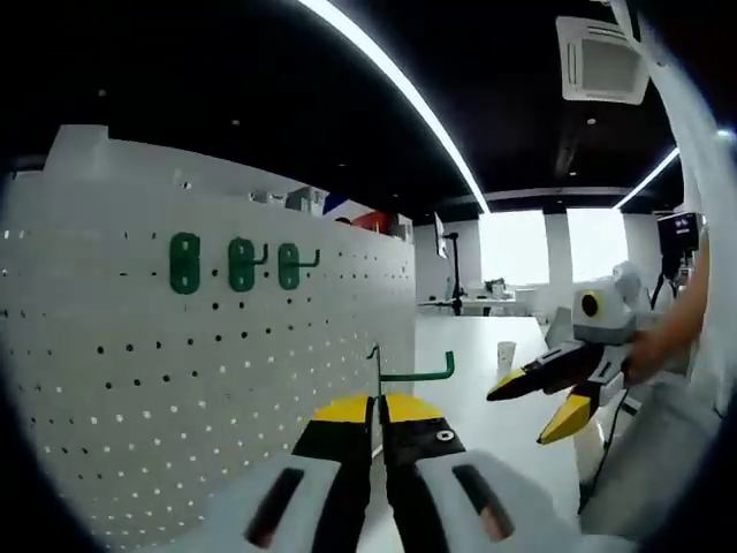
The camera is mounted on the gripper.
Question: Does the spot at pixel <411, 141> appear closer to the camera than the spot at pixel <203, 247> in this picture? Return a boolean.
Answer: false

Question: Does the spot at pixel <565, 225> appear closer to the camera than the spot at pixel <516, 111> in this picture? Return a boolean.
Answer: false

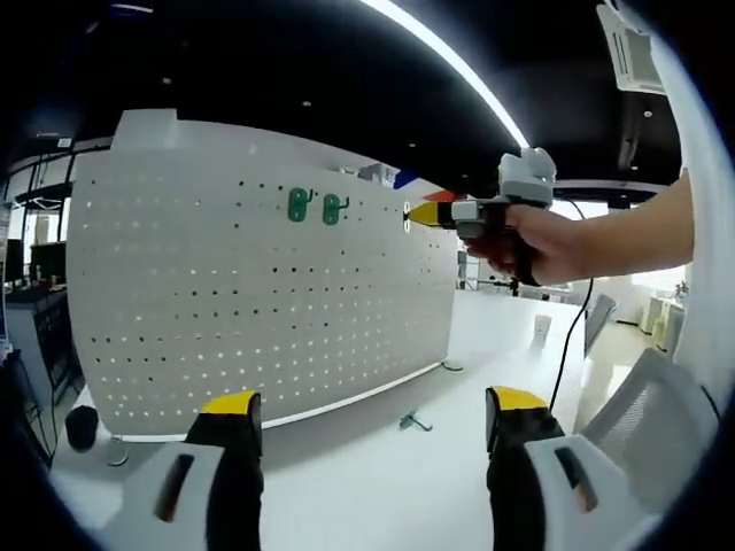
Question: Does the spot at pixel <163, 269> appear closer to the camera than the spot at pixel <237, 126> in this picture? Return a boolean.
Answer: true

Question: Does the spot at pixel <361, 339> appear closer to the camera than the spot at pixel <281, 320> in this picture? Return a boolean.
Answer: false

